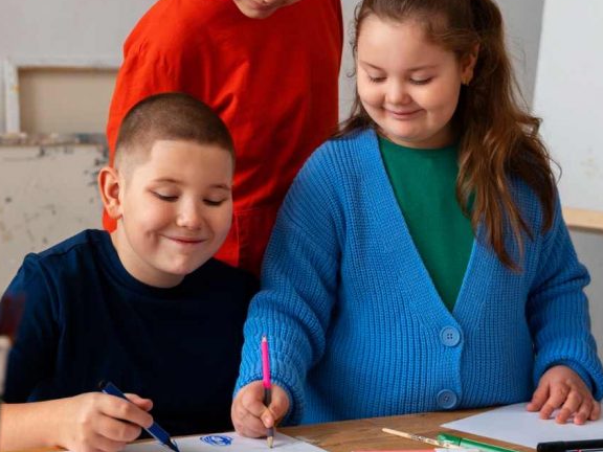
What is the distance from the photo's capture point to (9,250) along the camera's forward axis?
9.14 ft

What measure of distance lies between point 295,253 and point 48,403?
1.42 feet

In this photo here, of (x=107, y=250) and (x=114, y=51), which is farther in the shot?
(x=114, y=51)

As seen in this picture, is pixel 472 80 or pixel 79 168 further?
pixel 79 168

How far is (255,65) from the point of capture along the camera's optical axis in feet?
5.75

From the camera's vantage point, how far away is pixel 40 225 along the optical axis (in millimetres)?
2810

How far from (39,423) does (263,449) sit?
25cm

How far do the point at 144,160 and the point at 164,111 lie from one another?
70 mm

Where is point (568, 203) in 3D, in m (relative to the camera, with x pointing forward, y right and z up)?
(2.72, 0.61, 0.05)

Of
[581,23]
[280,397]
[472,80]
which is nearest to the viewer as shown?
[280,397]

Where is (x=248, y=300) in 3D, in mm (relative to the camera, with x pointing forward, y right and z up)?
(1625, -74, -104)

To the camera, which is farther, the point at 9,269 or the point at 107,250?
the point at 9,269

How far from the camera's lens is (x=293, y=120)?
5.94 ft

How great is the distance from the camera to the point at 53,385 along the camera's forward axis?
1.48 meters

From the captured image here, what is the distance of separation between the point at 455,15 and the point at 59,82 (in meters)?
1.47

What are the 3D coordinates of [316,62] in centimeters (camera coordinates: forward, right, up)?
(183, 2, 26)

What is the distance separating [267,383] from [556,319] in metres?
0.50

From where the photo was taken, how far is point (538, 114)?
2.78 m

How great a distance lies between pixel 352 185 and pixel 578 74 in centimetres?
124

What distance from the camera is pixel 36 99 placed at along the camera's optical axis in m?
2.82

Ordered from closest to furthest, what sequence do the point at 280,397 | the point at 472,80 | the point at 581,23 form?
the point at 280,397
the point at 472,80
the point at 581,23

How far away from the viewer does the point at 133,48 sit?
1.73 m

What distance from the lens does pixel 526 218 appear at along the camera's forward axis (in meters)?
1.68
